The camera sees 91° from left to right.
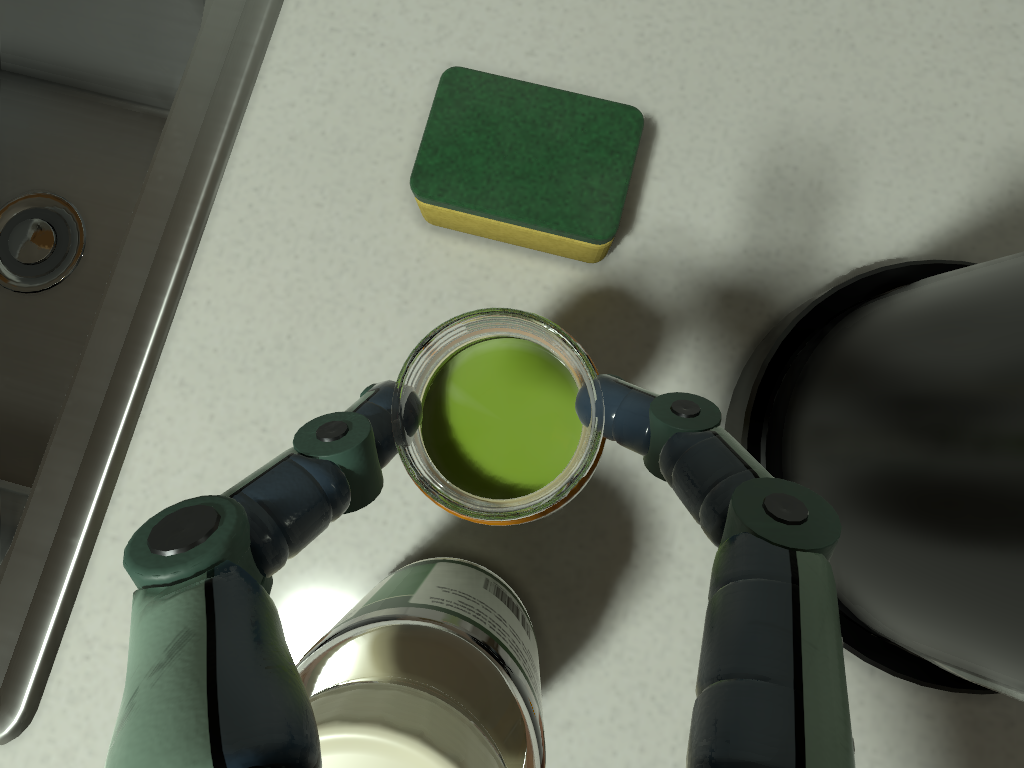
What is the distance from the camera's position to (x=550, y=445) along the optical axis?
0.162 meters

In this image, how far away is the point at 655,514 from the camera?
0.235 meters

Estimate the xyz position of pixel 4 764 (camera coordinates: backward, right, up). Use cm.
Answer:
(-22.7, -22.8, -17.1)

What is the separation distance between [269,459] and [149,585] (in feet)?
0.667

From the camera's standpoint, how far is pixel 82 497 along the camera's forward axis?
23.7cm

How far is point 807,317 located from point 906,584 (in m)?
0.114

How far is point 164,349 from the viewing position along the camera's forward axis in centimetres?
24.9

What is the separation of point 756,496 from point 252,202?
27.6 cm

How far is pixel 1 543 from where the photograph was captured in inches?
12.92

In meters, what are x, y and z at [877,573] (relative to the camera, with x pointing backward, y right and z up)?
(-0.165, 0.119, -0.062)

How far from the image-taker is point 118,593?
235 mm

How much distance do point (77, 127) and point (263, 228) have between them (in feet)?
1.177

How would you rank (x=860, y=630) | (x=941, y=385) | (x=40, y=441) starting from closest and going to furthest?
(x=941, y=385) → (x=860, y=630) → (x=40, y=441)

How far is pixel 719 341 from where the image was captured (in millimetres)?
244

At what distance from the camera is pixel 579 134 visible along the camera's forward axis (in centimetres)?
22.4

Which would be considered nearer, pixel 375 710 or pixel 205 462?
pixel 375 710

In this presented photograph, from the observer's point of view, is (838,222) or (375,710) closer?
(375,710)

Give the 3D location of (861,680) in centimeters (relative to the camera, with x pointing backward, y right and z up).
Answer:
(-22.4, 15.5, -13.2)

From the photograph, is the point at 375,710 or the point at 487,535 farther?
the point at 487,535

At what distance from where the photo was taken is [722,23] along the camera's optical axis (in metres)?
0.264

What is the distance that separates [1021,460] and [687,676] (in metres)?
0.163

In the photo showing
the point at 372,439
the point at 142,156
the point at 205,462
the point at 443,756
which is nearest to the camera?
the point at 372,439

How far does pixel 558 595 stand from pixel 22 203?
0.557 meters
